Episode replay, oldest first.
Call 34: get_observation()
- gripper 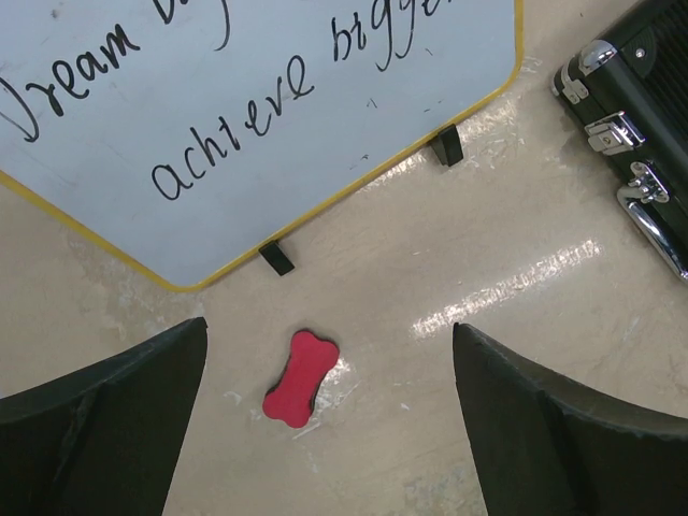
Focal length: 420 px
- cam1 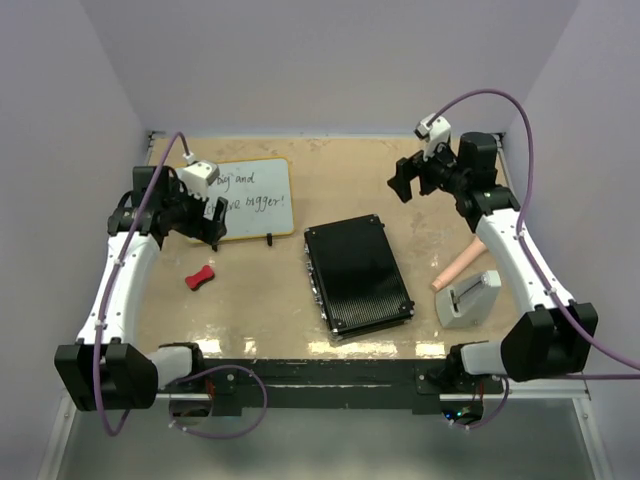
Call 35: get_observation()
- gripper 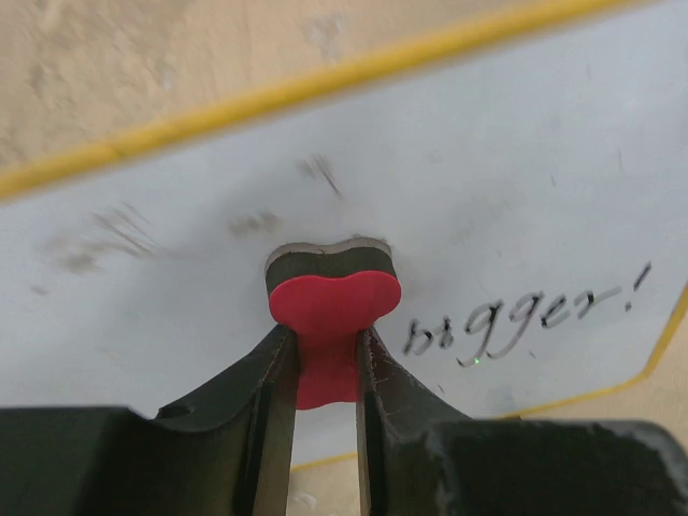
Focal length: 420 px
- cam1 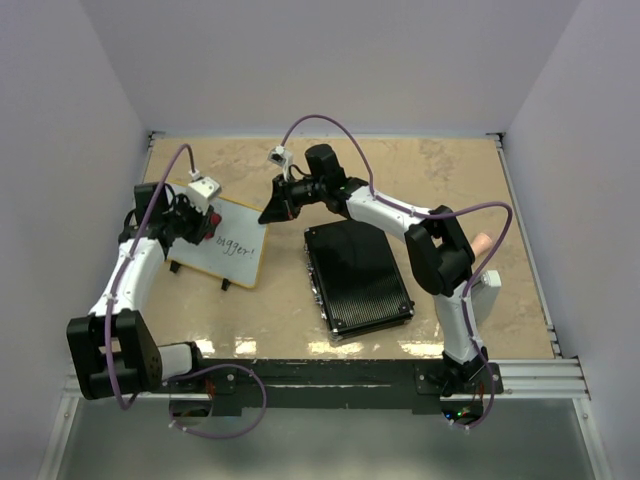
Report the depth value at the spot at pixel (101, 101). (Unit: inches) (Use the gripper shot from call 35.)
~11.3 in
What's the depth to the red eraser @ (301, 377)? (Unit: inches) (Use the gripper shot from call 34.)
~12.5 in
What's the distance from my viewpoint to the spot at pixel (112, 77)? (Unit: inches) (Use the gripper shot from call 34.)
~7.5 in
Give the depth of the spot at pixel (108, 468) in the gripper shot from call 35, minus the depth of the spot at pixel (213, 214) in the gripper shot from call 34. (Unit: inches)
-9.2 in
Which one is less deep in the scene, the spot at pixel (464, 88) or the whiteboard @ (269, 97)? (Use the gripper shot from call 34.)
the whiteboard @ (269, 97)
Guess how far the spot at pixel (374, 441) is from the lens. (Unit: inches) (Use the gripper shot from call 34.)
~13.4 in
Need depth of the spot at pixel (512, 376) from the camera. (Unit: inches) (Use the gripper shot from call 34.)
~3.8 in
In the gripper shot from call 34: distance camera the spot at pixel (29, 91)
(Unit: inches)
~7.1 in
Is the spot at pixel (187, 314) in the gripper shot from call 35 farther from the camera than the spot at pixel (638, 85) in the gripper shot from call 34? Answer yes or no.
no
